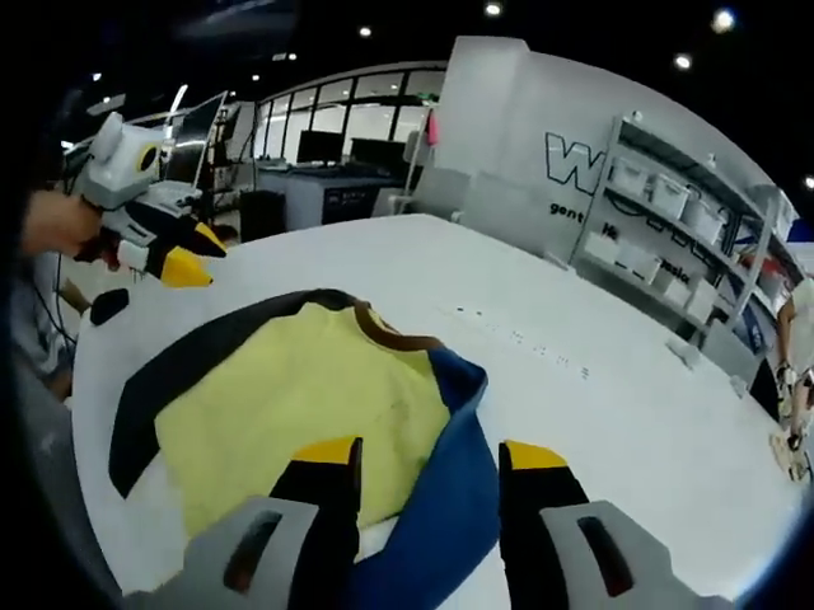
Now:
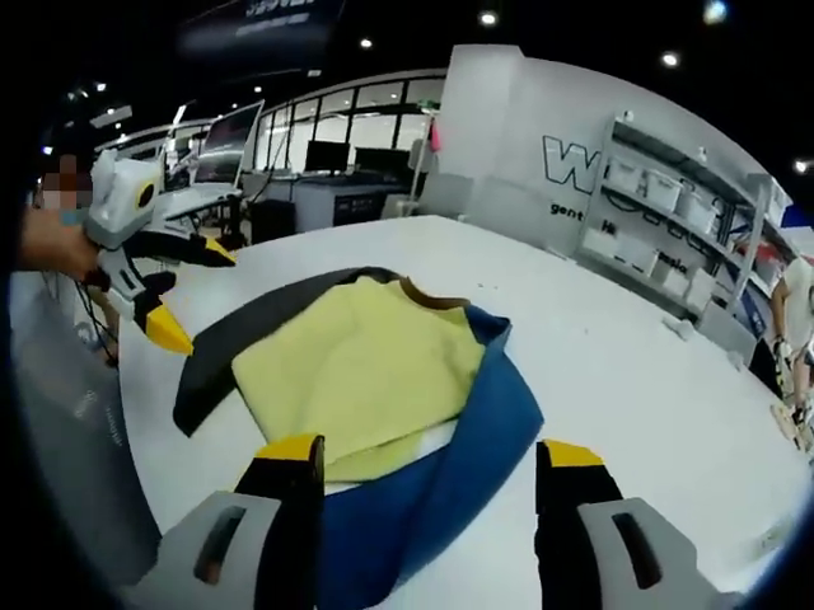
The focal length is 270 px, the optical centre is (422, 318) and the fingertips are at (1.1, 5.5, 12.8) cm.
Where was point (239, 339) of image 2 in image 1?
[166, 391]
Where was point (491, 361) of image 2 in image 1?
[454, 431]
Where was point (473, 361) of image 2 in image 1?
[426, 441]
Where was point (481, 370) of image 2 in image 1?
[436, 450]
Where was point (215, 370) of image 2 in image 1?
[141, 425]
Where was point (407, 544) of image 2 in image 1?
out of view
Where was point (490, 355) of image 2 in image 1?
[454, 423]
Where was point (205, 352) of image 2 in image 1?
[133, 404]
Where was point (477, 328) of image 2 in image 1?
[443, 380]
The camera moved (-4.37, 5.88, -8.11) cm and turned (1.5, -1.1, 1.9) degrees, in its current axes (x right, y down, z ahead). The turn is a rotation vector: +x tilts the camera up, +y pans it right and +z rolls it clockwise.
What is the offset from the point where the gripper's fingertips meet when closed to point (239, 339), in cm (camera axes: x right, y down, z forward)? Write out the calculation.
Same point in image 1: (166, 391)
Lens distortion: too large to triangulate
Estimated depth ≈ 24.9 cm
Right of the camera ≈ -20.4 cm
Down from the camera ≈ 2.4 cm
Offset = (right, down, depth) - fingertips = (-20.4, 2.4, 24.9) - (1.1, 5.5, 12.8) = (-21.5, -3.1, 12.1) cm
Between the fingers? no
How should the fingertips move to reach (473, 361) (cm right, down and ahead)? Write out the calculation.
Same point in image 1: (426, 441)
Lens distortion: small
Corrected for the turn = (426, 441) rotated by (-1.5, 1.1, -1.9) degrees = (436, 449)
Shift in y = 449 - 361 = 88 px
Pixels from centre = 449 - 318 = 131 px
Depth = (focal length * move down - pixels from centre * move ahead) / shift = (270 * 5.88 - 131 * (-8.11)) / 88 = (1587.6 - (-1062.41)) / 88 = 2650.01 / 88 = 30.1 cm
Right of the camera ≈ 5.8 cm
Down from the camera ≈ 5.0 cm
Offset = (right, down, depth) - fingertips = (5.8, 5.0, 30.1) - (1.1, 5.5, 12.8) = (4.7, -0.5, 17.3) cm
Between the fingers? no
